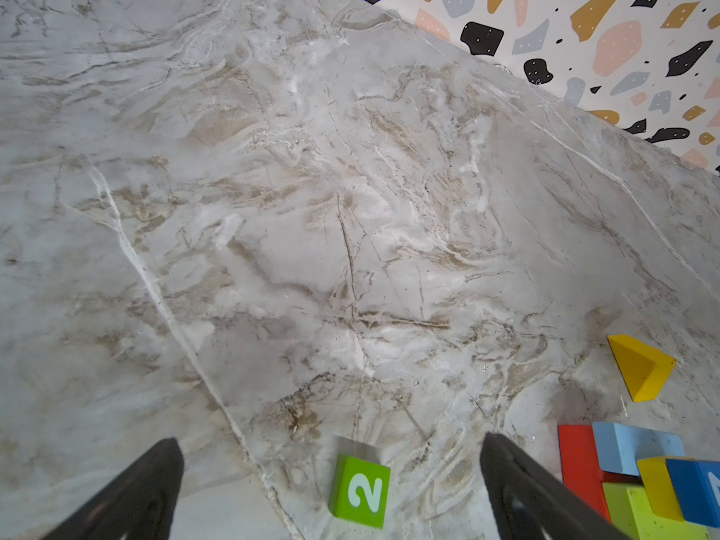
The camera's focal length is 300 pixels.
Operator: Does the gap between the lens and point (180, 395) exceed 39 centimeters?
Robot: No
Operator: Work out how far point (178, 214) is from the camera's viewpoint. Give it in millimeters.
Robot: Estimated at 210 millimeters.
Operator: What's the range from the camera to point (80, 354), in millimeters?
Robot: Depth: 159 millimeters.
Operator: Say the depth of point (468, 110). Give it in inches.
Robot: Its depth is about 15.2 inches.
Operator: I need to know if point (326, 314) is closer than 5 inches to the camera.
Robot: No
